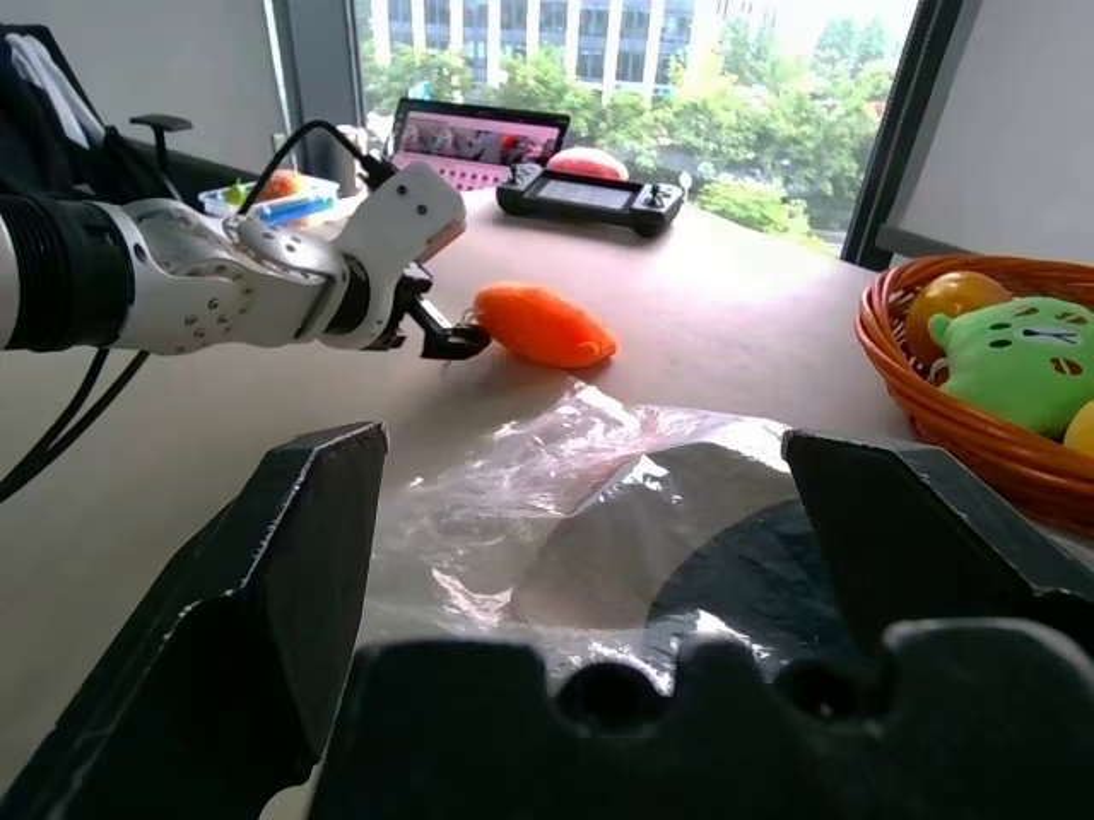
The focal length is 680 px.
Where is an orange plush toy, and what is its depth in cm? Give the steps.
Pixel: (530, 320)
Edge pixels: (484, 290), (596, 363)
Span in the image = √((596 - 484)² + (363 - 290)²) = 134 px
Real span ≈ 9.3 cm
Distance = focal length × real span / span in the image = 680 × 9.3 / 134 = 47.2 cm
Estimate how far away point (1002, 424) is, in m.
0.307
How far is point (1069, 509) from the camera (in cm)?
28.8
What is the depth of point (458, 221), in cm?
38.2
